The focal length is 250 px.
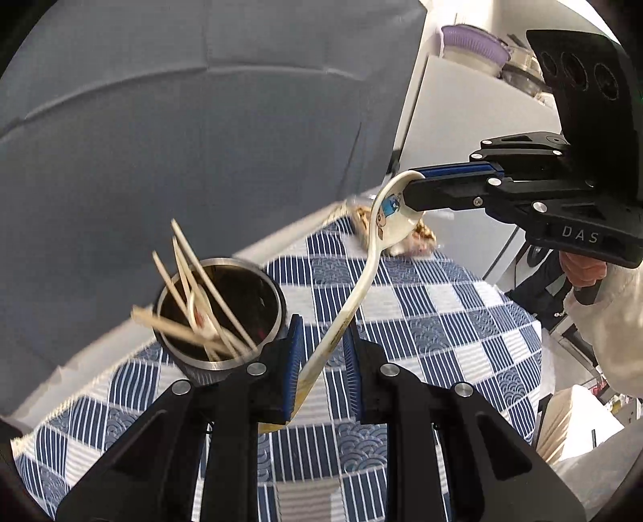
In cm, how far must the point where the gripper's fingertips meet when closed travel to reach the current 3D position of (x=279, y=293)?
6.8

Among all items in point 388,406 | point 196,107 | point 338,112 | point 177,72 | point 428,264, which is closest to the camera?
point 388,406

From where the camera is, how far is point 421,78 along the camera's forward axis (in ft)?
1.85

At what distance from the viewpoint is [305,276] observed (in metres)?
0.42

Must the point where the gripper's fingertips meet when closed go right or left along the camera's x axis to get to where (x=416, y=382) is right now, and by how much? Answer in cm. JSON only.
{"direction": "right", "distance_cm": 3.1}

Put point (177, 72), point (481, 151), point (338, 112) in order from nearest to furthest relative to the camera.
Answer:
point (481, 151)
point (177, 72)
point (338, 112)

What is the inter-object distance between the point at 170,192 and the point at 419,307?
16.85 inches

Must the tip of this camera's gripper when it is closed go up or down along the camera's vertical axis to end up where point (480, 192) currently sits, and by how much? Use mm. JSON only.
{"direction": "up", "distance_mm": 67}

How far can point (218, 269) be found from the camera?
0.672 ft

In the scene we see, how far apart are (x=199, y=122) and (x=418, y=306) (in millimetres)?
439

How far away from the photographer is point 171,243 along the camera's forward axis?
0.29m

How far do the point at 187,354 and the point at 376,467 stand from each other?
0.822 feet

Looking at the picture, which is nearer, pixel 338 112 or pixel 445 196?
pixel 445 196

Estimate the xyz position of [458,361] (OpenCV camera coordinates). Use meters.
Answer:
(0.228, 0.167, 0.339)

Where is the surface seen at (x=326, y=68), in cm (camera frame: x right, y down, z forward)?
(0.8, -31.2, 31.0)

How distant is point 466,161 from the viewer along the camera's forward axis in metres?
0.62

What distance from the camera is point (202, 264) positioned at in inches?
7.76

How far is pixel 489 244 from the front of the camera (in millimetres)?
685

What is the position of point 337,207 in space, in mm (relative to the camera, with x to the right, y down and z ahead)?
(40, -134, 605)

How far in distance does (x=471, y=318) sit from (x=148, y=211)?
1.837ft

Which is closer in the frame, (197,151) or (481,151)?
(481,151)

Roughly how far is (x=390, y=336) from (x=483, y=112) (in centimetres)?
66.9

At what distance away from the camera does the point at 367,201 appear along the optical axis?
22.03 inches

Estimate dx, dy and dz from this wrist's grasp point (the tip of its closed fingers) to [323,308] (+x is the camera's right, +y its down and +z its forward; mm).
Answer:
(4, 39, 251)

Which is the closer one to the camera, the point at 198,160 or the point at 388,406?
the point at 388,406

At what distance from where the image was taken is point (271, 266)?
428mm

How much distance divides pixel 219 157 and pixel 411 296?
15.35 inches
